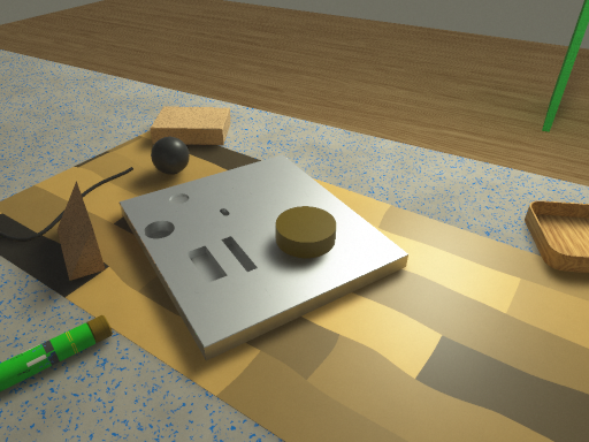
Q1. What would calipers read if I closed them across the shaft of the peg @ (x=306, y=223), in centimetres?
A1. About 5.3 cm.

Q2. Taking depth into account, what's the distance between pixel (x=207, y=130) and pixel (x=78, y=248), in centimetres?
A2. About 24.3 cm.

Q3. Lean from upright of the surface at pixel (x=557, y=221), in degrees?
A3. About 89°.

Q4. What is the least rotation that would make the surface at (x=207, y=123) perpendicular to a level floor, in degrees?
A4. About 88°.

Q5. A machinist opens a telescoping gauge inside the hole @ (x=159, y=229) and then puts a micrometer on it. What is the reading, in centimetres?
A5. About 2.7 cm.

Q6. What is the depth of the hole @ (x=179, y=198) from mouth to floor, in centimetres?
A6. About 0.3 cm.

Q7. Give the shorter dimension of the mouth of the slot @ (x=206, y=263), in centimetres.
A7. About 1.8 cm.

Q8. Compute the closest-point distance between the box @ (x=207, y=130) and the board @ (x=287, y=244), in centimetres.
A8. About 8.2 cm.

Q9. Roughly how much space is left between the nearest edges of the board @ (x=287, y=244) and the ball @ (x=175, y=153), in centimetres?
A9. About 3.2 cm.

